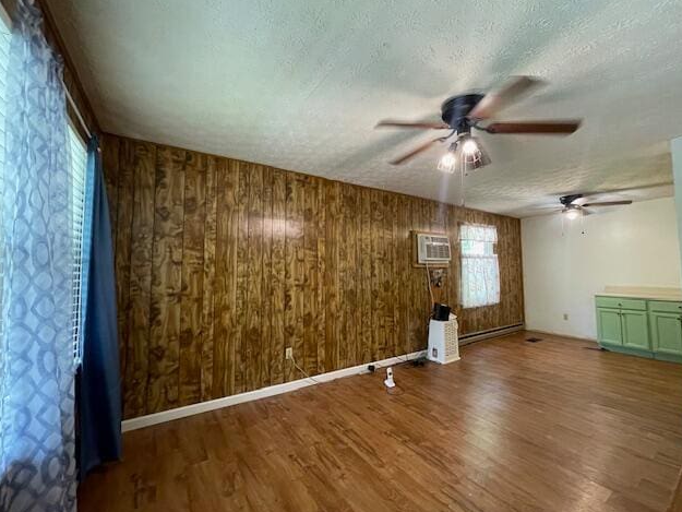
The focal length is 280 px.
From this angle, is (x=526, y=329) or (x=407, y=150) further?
(x=526, y=329)

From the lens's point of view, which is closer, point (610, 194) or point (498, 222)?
point (610, 194)

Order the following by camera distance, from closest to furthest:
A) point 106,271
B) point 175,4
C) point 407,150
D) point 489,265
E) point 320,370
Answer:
point 175,4
point 106,271
point 407,150
point 320,370
point 489,265

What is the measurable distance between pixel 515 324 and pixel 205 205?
5873 mm

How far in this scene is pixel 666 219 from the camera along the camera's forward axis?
4068mm

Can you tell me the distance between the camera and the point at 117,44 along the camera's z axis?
1.33 m

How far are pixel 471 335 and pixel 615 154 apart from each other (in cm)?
321

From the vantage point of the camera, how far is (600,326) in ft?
14.0

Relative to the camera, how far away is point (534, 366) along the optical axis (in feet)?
11.7

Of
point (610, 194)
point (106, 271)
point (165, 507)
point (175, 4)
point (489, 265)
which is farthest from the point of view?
point (489, 265)

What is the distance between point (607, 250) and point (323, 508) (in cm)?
574

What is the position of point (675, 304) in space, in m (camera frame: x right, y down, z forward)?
(4.34, 0.62, 3.60)

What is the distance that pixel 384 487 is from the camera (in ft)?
5.31

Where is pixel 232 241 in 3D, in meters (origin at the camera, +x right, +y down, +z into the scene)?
(-1.03, -0.14, 2.71)

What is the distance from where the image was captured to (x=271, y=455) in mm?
1919

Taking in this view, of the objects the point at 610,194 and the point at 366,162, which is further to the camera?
the point at 610,194

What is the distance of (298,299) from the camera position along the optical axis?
10.0 ft

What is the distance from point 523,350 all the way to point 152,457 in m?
4.68

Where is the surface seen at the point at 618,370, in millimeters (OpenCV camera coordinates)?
(3342, 1381, 3362)

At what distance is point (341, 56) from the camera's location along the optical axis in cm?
140

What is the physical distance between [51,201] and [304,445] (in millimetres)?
2009

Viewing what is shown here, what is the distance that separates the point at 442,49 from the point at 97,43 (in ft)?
5.34

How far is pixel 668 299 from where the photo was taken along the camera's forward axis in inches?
145
